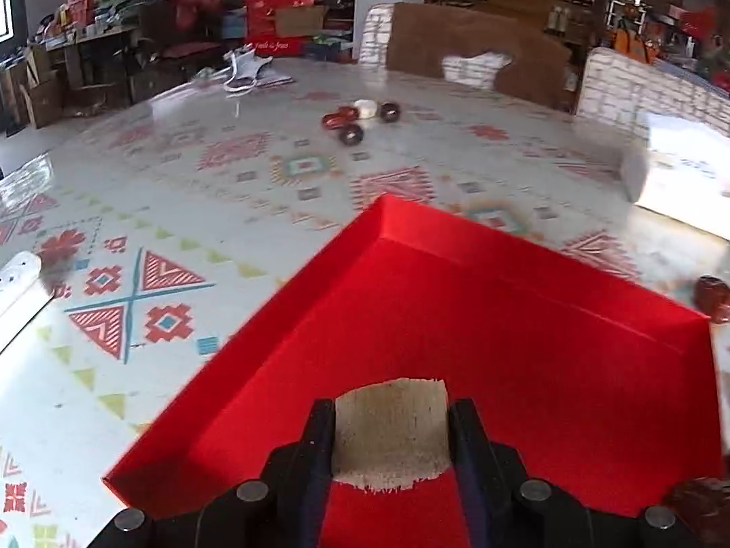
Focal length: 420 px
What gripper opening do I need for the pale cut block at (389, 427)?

2.9 centimetres.

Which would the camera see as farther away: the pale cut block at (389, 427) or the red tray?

The red tray.

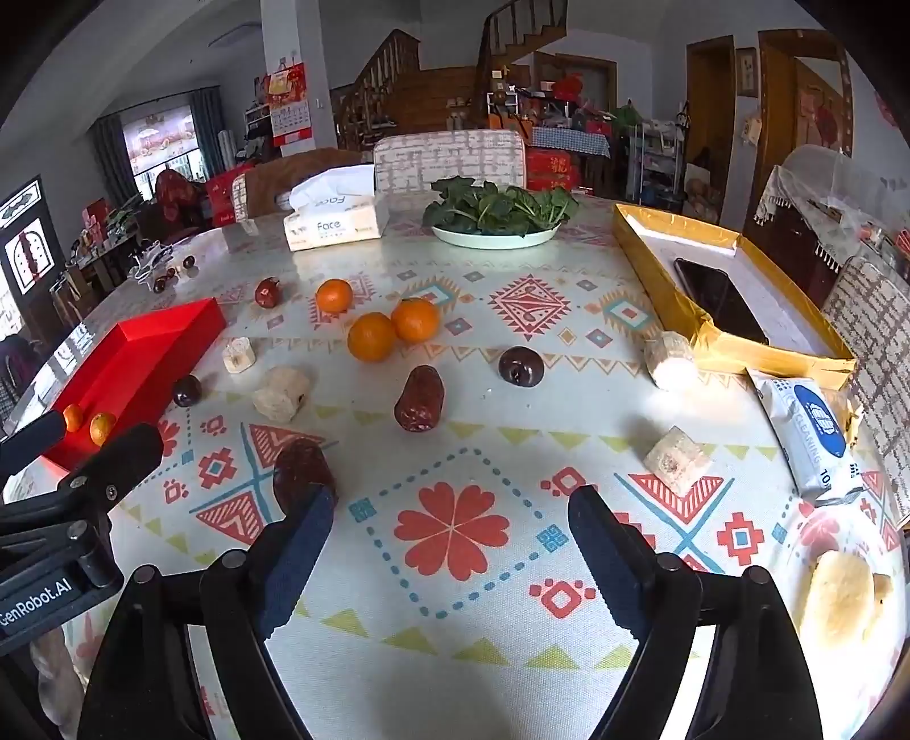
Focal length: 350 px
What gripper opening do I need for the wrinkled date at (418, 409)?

2.4 centimetres.

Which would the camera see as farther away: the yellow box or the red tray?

The red tray.

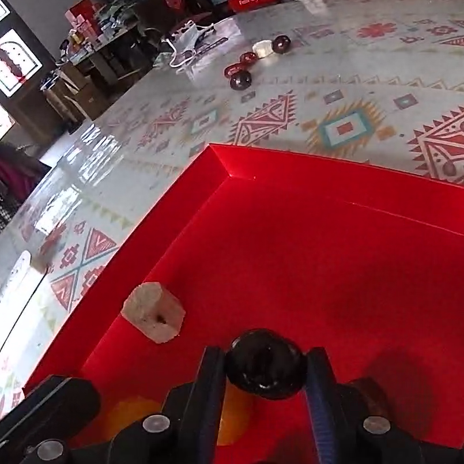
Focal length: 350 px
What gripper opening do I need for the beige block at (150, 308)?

2.9 centimetres.

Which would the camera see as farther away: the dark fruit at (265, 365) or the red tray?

The red tray.

